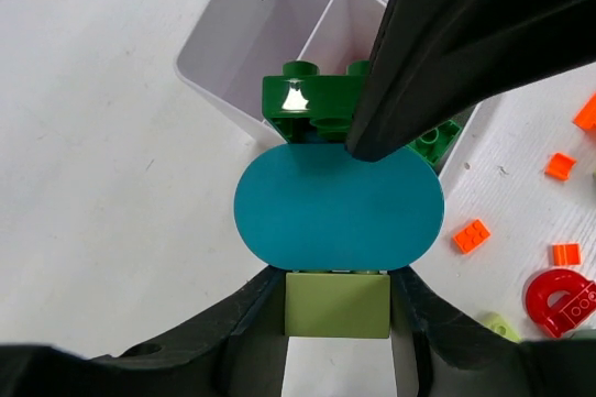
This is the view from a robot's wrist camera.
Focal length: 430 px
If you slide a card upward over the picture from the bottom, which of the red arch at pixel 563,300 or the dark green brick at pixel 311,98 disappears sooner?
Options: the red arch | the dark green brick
the red arch
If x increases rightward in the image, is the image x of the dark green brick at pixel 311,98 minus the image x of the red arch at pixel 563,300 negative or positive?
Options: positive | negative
negative
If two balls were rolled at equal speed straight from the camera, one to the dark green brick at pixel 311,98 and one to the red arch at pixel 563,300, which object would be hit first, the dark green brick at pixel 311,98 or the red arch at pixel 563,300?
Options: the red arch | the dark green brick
the dark green brick
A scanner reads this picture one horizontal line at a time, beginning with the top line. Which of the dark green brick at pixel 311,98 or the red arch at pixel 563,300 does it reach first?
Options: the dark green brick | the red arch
the dark green brick
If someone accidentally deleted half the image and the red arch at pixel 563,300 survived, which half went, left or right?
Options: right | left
left
